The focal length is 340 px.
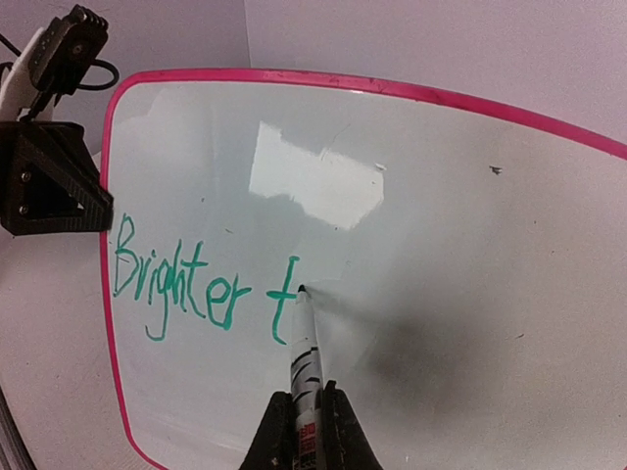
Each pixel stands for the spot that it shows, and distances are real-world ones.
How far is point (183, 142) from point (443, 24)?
0.499m

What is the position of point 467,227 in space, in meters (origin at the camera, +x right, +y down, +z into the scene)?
(0.059, -0.003, 0.114)

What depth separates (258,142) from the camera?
0.131m

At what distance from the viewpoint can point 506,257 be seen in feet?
0.368

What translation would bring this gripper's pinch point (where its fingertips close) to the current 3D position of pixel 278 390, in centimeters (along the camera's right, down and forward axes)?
(-1.6, 2.4, 6.1)

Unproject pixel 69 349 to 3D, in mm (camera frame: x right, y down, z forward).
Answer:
(-265, 125, 300)

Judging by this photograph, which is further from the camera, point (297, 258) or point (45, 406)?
point (45, 406)

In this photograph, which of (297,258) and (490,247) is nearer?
(490,247)

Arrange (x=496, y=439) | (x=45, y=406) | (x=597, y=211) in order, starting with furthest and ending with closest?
(x=45, y=406), (x=496, y=439), (x=597, y=211)

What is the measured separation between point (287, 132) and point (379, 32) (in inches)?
20.71

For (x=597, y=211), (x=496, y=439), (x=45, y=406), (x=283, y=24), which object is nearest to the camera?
(x=597, y=211)

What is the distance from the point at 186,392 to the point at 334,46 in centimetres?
64.5

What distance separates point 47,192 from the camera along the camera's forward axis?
16.2 cm

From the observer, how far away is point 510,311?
11.5 centimetres

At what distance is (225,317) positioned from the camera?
154 millimetres

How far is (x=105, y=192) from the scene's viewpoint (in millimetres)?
158

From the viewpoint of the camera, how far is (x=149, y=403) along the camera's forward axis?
19.0cm

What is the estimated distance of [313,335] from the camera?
0.113 metres

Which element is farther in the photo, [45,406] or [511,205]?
[45,406]

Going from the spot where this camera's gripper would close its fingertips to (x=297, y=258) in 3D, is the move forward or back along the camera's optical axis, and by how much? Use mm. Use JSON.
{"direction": "forward", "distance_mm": 43}

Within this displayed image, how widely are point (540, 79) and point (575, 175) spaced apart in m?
0.434

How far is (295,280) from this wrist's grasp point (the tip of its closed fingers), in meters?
0.057

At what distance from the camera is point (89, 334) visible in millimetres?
314

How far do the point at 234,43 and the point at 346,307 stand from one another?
2.577ft

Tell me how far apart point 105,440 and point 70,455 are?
0.153 feet

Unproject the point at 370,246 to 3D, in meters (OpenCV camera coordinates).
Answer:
(0.025, 0.003, 0.127)

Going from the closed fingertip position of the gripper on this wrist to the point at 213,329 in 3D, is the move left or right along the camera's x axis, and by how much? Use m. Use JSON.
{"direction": "left", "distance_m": 0.048}
